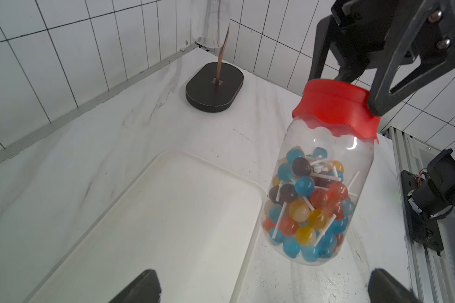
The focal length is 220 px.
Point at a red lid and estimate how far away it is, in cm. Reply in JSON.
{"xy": [333, 100], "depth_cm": 15.6}
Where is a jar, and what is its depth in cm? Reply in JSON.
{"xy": [324, 159], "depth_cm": 15.7}
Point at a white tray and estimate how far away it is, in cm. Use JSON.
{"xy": [179, 226], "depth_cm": 33.6}
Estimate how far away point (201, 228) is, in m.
0.343
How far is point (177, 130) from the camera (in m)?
0.460
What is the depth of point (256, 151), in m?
0.486
